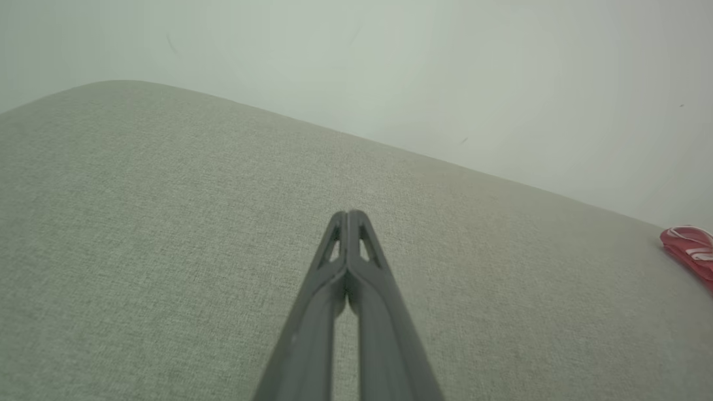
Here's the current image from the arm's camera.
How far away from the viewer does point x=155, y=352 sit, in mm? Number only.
151
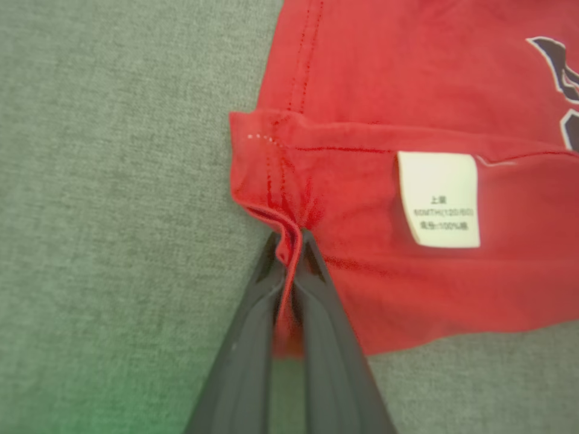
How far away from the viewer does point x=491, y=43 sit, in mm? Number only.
143
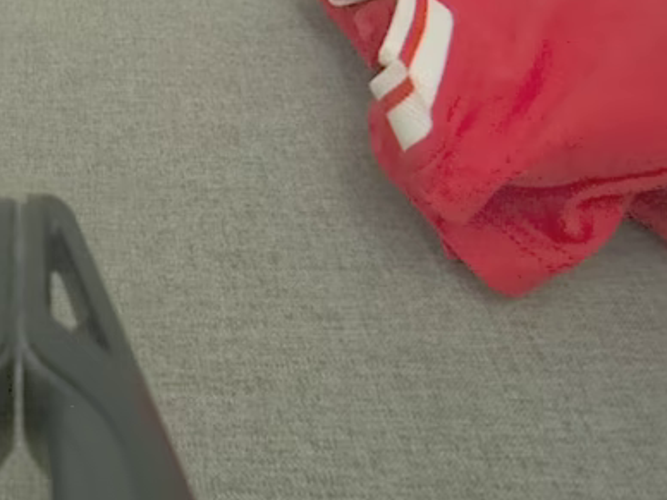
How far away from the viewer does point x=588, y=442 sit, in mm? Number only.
212
